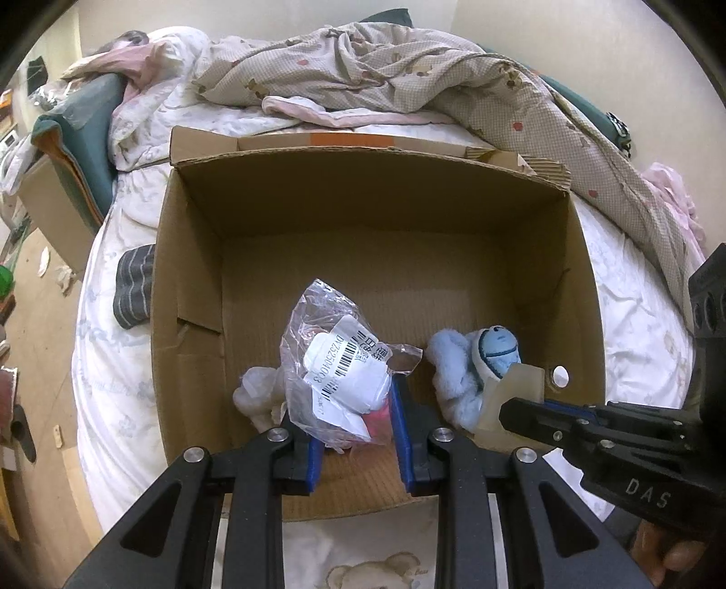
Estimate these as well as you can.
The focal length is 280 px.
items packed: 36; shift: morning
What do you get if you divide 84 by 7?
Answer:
Dividing 84 by 7 gives 12.
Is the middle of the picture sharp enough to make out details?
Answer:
Yes, it's fairly sharp.
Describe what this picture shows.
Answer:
A black gripper with blue-tipped jaws holds a clear plastic bag with a white labelled item in it over an open cardboard box on a bed.
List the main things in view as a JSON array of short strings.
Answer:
["black gripper", "clear plastic bag", "cardboard box", "light blue fluffy item", "striped dark grey cloth", "white sheet", "patterned bedding"]
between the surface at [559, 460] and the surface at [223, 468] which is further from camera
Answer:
Of the surface at [559, 460] and the surface at [223, 468], the camera is farther from the surface at [559, 460].
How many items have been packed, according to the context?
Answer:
36 items
